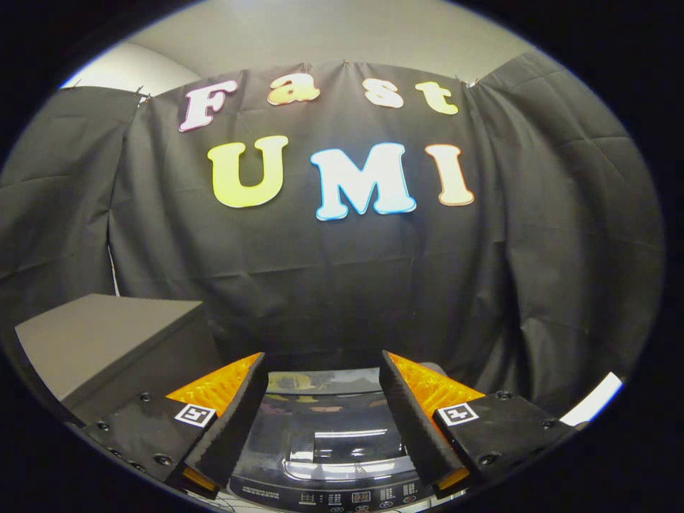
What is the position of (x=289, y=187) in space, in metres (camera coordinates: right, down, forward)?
(-0.186, -0.287, 0.798)

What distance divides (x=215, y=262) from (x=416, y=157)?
2.957ft

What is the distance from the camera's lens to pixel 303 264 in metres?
0.815

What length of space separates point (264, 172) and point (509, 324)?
1278 millimetres

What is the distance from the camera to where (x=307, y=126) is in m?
0.795

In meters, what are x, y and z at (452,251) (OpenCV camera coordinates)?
(0.437, -0.025, 0.849)

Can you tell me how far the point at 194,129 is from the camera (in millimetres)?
718

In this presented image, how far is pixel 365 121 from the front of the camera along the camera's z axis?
0.801 m

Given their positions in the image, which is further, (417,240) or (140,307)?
(417,240)

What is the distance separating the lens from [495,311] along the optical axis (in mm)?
882

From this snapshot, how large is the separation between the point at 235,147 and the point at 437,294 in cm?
104.5

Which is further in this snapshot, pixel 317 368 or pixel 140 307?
pixel 317 368

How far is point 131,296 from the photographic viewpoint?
2.095ft

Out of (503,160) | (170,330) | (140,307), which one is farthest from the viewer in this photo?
(503,160)

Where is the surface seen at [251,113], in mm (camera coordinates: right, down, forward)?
(-373, -716, 771)

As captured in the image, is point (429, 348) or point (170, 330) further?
point (429, 348)

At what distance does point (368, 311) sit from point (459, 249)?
45.8cm

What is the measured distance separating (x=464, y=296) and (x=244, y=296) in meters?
0.880

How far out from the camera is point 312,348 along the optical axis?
849mm

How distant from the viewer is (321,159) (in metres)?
0.791

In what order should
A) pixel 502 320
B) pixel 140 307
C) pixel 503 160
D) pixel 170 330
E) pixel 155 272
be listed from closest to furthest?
pixel 170 330
pixel 140 307
pixel 155 272
pixel 503 160
pixel 502 320

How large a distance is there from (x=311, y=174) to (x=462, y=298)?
2.675ft

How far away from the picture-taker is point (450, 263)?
2.793ft
